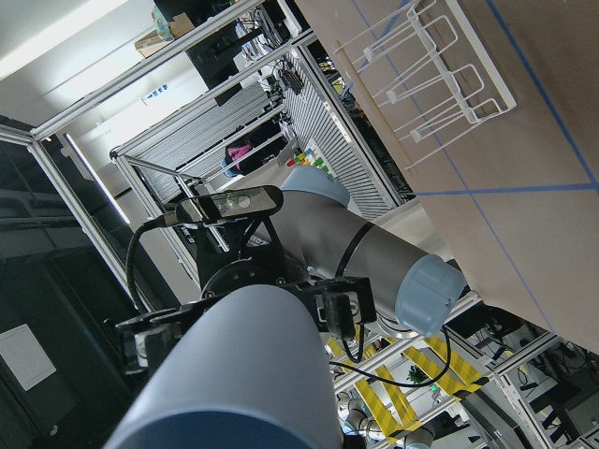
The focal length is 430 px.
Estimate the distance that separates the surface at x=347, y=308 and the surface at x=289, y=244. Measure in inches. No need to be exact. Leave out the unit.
8
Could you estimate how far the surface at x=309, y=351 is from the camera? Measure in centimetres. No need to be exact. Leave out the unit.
16
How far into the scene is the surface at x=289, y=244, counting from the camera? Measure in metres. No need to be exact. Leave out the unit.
0.46
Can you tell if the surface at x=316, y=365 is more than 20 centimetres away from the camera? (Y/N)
N
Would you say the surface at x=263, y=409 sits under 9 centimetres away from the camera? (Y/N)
N
